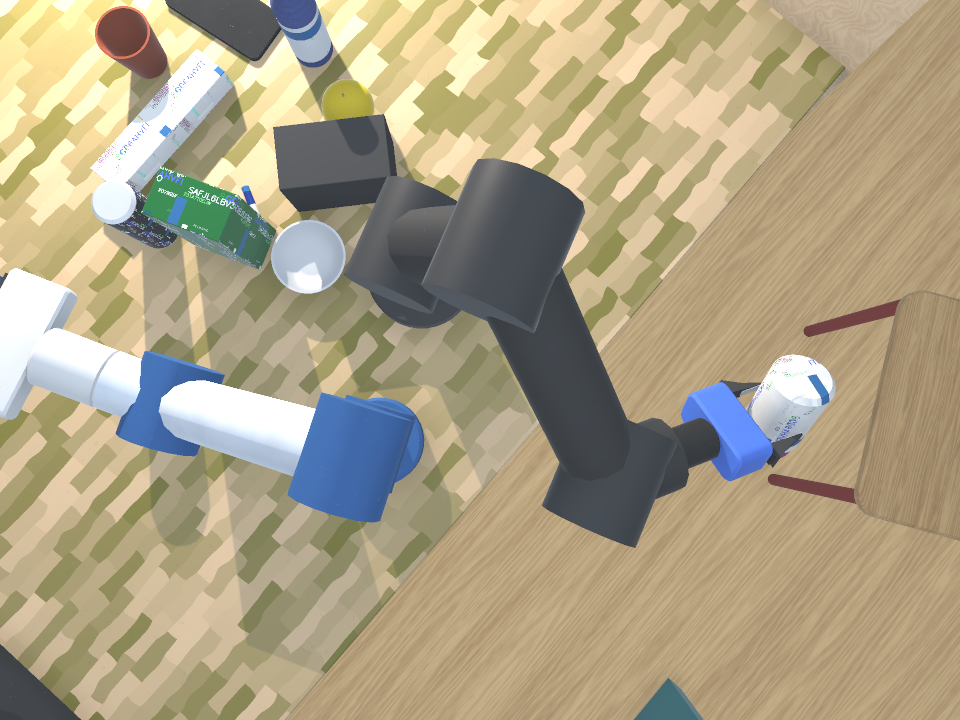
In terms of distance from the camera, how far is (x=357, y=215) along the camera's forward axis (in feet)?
3.32

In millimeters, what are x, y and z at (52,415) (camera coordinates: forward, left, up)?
(992, 566, -74)

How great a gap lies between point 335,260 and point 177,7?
41.6cm

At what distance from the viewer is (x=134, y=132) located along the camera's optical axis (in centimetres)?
98.1

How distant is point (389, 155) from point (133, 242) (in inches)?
14.82

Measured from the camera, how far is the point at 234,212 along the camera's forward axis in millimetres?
859

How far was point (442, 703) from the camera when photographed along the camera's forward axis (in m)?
1.80

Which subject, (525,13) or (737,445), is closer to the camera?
(737,445)

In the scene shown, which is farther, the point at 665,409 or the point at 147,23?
the point at 665,409

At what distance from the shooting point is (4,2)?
103.8 centimetres

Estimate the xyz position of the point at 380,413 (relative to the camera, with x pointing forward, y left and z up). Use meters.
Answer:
(0.636, 0.084, -0.045)

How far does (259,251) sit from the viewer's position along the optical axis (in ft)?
3.21

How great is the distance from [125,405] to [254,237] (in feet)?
0.89

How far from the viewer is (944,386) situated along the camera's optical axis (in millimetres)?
1399

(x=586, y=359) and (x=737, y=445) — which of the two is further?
(x=737, y=445)

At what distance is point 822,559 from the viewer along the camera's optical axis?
1.83 meters

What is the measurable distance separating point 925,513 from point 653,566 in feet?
2.09
